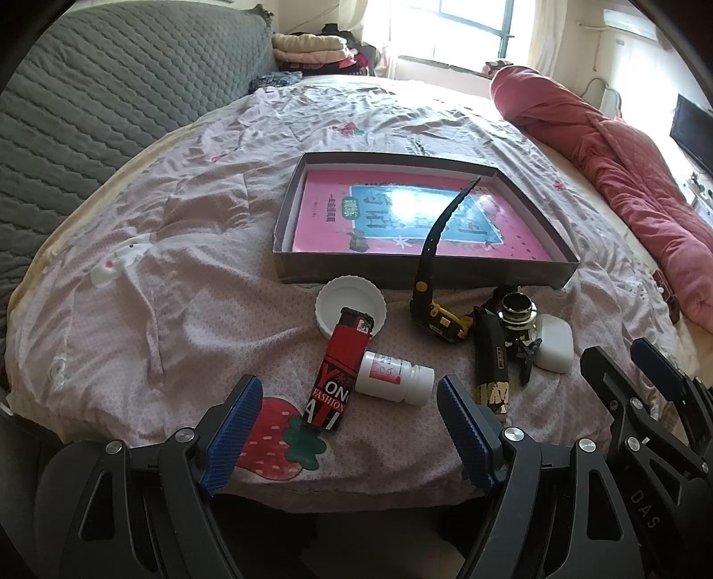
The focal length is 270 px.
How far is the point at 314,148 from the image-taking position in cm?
42.0

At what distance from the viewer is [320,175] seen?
0.350 meters

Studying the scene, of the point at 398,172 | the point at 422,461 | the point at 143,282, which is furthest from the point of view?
the point at 398,172

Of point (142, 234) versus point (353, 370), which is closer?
point (353, 370)

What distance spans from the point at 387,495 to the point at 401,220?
0.261 m

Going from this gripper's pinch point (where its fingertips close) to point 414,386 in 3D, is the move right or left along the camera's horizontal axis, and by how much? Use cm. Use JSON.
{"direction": "right", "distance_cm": 3.8}

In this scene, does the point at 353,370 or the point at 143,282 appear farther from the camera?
the point at 143,282

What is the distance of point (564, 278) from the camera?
229 mm

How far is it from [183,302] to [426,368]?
201 mm

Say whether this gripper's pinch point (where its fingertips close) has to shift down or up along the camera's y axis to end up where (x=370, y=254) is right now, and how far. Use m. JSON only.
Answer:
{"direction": "up", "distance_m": 0.072}

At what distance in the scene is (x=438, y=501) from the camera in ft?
0.531

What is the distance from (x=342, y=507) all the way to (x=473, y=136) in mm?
763

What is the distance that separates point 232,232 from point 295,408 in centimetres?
20.2

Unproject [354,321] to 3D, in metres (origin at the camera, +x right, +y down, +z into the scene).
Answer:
(0.001, 0.011, 0.179)

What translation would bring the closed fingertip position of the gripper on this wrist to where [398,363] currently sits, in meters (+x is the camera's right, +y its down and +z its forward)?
(0.029, 0.001, 0.036)

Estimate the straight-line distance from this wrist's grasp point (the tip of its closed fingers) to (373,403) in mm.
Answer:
52

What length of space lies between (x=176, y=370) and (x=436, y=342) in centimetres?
20.0

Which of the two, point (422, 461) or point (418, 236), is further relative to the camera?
point (418, 236)

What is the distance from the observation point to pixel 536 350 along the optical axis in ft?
0.600

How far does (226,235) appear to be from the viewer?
0.267 m

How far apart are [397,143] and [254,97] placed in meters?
0.509

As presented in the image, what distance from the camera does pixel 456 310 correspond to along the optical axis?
224mm

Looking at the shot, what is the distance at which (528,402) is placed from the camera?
168 millimetres

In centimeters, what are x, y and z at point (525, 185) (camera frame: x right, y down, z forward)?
(32.9, -22.9, 41.1)

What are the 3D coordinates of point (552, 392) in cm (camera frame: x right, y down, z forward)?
(16.1, 7.0, 17.0)

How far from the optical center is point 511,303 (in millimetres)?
198

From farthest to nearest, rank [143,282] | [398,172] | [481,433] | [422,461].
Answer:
[398,172] > [143,282] > [422,461] > [481,433]
